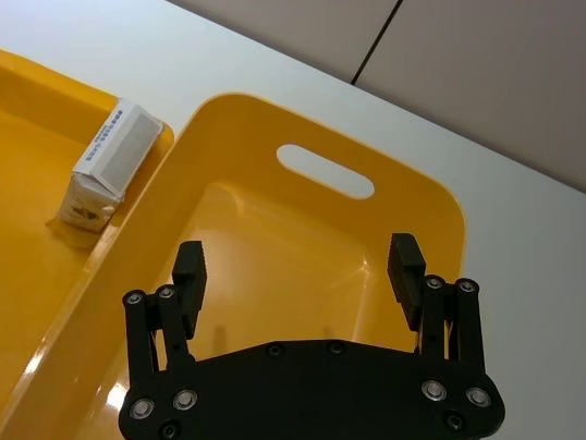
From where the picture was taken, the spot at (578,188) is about 0.53 meters away.
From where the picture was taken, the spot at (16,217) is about 0.32 meters away.
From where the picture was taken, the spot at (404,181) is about 0.30 meters away.
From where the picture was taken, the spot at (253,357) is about 0.12 meters away.
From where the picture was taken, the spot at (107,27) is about 0.43 meters away.
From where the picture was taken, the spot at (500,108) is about 0.47 meters away.
